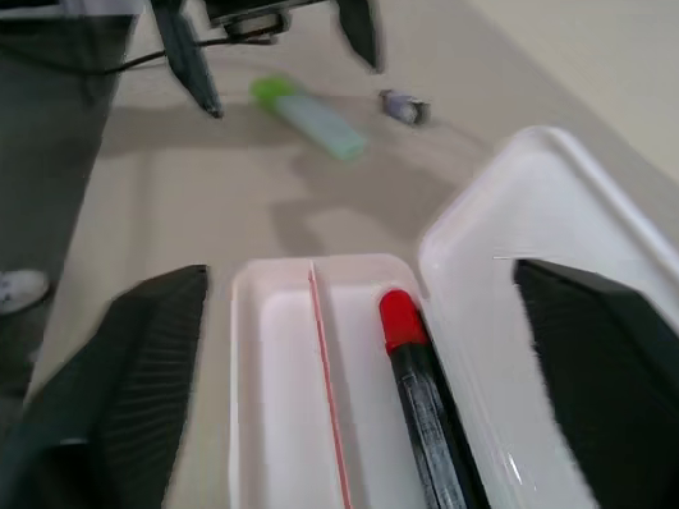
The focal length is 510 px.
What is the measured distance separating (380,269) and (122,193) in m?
0.18

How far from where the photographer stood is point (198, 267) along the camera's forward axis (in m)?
0.10

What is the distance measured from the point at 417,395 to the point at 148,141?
27.7cm

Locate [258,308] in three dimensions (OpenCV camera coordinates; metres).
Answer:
(-0.042, 0.028, 0.264)

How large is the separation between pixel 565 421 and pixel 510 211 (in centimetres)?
13.3

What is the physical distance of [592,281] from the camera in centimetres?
8.3

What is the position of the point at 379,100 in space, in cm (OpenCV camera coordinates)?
(3.3, -13.0, 42.3)

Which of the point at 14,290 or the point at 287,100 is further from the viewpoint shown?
the point at 14,290

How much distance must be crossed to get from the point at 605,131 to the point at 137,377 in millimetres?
439

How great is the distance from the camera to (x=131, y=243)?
0.964ft

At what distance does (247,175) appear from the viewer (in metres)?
0.35

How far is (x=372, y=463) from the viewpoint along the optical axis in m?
0.21

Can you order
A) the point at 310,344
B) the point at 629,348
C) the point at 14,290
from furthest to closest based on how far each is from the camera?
1. the point at 14,290
2. the point at 310,344
3. the point at 629,348

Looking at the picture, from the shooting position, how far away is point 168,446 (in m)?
0.07

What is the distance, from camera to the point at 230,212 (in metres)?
0.32

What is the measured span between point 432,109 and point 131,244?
0.26 metres

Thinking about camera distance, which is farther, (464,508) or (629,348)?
(464,508)

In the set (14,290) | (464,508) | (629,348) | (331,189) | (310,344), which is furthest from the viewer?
(14,290)

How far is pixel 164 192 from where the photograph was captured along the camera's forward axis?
0.33 m

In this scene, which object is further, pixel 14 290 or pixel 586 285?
pixel 14 290

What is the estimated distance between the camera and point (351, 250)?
0.980 feet

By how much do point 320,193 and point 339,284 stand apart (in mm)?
85

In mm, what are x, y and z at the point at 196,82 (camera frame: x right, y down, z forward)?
(-66, -79, 228)
